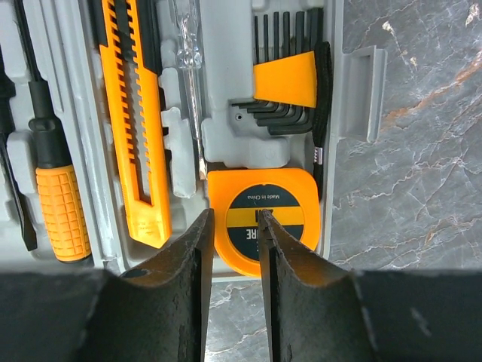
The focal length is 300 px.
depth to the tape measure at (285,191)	0.155 m
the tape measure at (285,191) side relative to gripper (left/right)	Right
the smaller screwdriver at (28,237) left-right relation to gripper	Left
